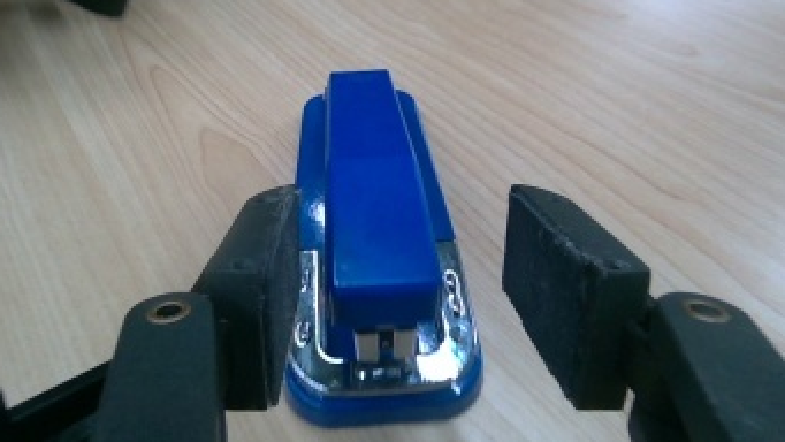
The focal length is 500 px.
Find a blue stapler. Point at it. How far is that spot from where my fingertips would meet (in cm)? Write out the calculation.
Where the fingertips would meet: pixel (404, 229), depth ~ 11.2 cm
Blue stapler: pixel (367, 187), depth ~ 11.7 cm
Ahead = object depth - fingertip depth = 11.7 - 11.2 = 0.5 cm
Right of the fingertips ~ -0.8 cm
Down from the fingertips ~ -0.9 cm
Distance = sqrt(ahead**2 + right**2 + down**2) = sqrt(0.5**2 + (-0.8)**2 + (-0.9)**2) = 1.3 cm
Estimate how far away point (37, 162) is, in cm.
21.1
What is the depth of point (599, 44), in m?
0.256
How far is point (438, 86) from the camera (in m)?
0.237
